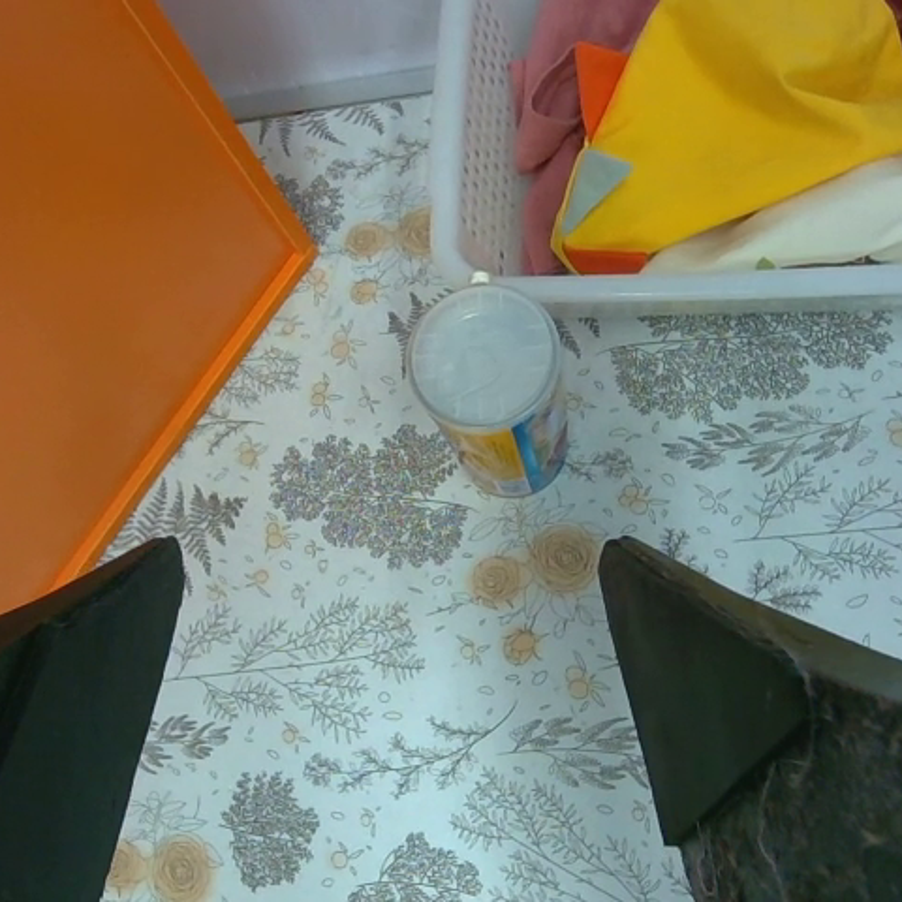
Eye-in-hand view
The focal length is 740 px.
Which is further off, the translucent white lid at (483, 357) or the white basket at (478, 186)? The farther one is the white basket.
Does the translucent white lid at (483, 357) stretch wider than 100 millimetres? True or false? false
